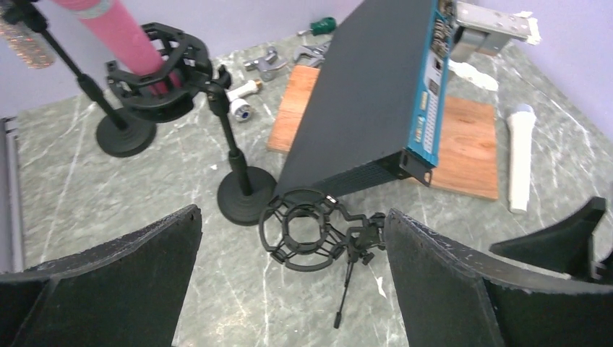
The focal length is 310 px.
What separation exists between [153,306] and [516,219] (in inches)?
25.03

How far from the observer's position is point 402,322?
48.1 cm

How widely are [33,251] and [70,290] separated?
59.2 cm

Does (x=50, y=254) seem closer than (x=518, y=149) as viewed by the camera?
Yes

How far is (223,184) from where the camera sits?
21.64 inches

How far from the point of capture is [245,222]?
52.8cm

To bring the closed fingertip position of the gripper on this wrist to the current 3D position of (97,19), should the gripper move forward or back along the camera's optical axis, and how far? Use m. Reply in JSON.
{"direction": "forward", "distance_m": 0.076}

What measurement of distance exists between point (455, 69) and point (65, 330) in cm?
48.2

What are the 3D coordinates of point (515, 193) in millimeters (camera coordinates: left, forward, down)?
(-381, 563, 32)

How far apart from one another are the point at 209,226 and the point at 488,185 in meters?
0.510

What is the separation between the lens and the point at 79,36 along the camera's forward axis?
55.6 centimetres

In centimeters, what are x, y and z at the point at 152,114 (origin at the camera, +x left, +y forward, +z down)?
(15.5, 31.5, -6.2)

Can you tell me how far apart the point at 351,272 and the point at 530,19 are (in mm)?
421

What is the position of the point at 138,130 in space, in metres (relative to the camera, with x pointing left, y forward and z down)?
(0.318, 0.590, -0.086)

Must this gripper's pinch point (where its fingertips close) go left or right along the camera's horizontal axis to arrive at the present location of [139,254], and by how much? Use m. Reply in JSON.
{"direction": "left", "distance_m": 0.044}

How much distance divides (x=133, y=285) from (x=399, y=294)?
9.6 centimetres

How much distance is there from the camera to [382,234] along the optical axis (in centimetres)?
36.0

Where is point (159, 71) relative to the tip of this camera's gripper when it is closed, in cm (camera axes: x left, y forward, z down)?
(13.3, 14.5, -11.6)

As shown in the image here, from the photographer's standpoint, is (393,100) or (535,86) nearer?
(393,100)

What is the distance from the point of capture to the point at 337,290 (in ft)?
1.632

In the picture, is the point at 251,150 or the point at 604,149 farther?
the point at 604,149

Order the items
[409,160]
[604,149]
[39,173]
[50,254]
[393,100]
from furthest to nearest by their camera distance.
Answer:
[604,149] > [39,173] > [50,254] > [393,100] > [409,160]

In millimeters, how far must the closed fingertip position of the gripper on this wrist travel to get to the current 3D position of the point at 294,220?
399

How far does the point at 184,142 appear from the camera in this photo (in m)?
0.601

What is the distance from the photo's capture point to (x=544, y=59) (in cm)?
74.6

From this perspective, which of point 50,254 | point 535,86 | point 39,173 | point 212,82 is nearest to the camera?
point 212,82

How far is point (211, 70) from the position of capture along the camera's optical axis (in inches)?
13.14
